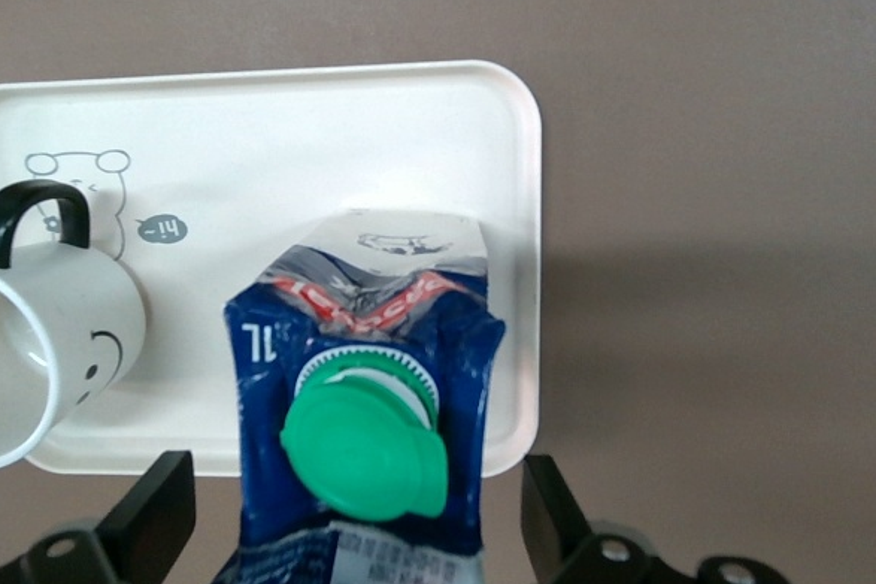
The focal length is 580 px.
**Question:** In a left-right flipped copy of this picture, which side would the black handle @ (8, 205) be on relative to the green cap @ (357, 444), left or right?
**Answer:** right

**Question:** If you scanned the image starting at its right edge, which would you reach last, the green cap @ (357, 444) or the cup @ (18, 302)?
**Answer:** the cup

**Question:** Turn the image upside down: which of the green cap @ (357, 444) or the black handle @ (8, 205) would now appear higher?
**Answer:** the green cap

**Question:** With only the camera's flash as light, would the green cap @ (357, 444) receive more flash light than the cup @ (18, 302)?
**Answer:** yes

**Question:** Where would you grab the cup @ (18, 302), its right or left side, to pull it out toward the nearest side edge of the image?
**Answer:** left

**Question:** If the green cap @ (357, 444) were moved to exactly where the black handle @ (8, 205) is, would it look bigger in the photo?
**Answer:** no

